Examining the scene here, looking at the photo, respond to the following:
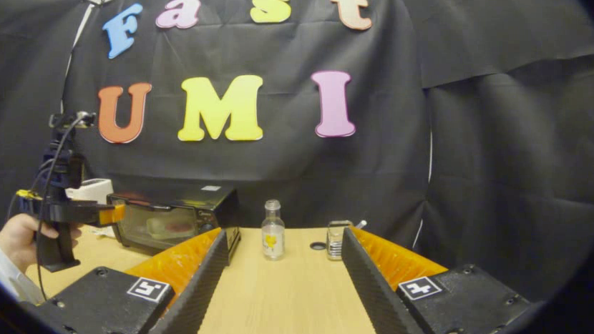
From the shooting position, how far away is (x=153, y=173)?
0.860 metres

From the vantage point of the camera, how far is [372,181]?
0.960m

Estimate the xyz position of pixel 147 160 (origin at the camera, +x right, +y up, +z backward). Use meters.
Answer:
(-0.645, 0.015, -0.849)

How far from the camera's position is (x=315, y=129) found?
0.917 meters

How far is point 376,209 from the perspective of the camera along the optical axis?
0.972 m

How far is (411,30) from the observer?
87.8 cm

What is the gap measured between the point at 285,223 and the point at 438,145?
767 millimetres

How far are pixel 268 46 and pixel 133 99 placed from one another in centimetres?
67.4

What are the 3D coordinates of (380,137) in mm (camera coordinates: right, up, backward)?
(364, 136, -945)

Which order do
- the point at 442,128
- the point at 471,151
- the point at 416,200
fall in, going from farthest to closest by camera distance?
the point at 416,200 → the point at 442,128 → the point at 471,151

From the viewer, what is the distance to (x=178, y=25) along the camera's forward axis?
2.586ft

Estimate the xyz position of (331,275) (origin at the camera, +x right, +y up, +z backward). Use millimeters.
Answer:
(92, -315, -522)

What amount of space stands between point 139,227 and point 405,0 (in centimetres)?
166.9

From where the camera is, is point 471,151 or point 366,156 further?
point 366,156

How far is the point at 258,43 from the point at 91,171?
41.52 inches

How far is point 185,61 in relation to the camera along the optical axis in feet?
2.710

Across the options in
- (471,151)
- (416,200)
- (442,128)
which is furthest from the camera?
(416,200)

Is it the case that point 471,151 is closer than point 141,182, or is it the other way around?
point 471,151

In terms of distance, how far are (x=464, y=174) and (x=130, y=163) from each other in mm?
1400

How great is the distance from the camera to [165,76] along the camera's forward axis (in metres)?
0.818

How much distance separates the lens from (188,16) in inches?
31.13

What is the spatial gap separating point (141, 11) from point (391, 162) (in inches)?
59.58

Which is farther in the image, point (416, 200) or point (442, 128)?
point (416, 200)
